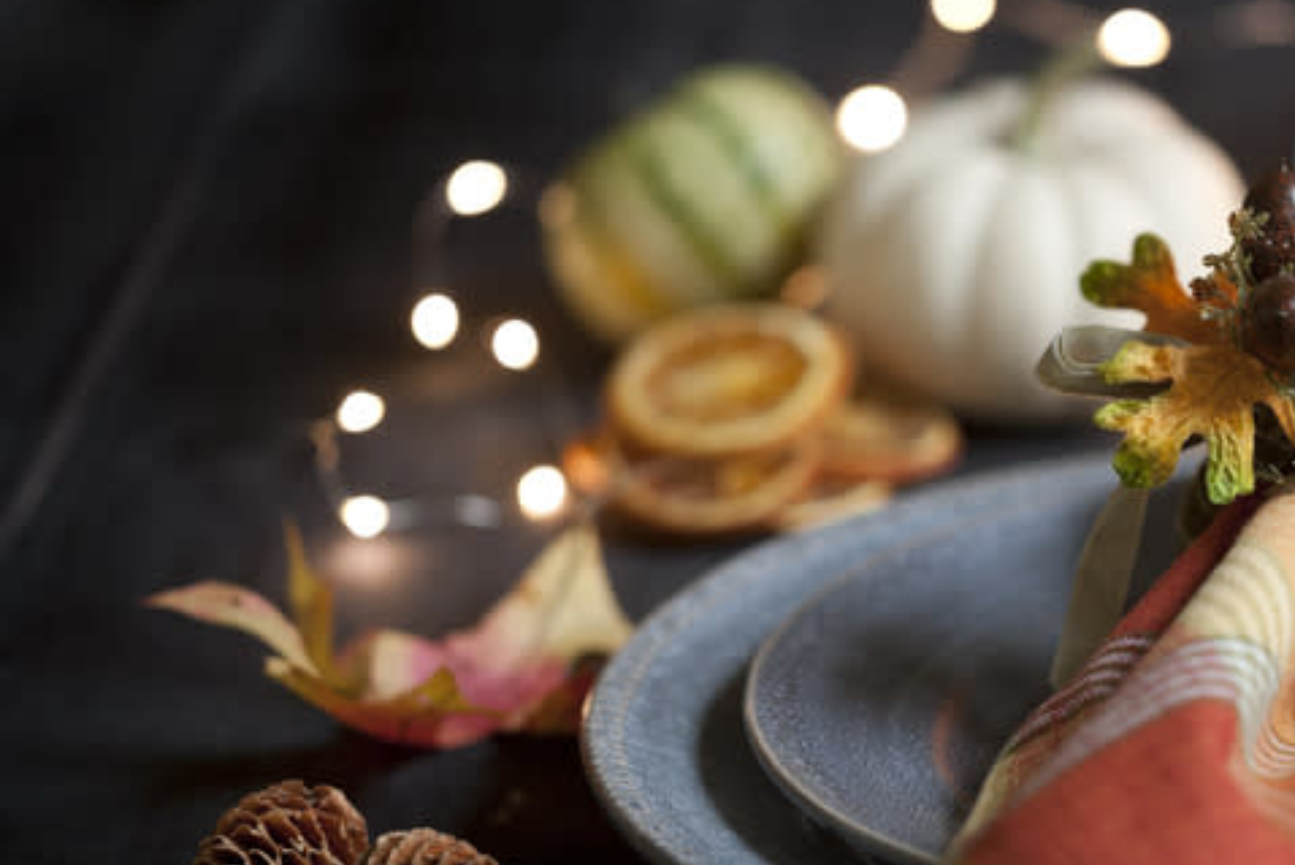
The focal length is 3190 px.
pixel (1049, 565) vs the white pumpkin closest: pixel (1049, 565)
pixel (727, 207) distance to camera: 842 mm
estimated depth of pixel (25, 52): 1018 mm
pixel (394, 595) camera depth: 723 mm
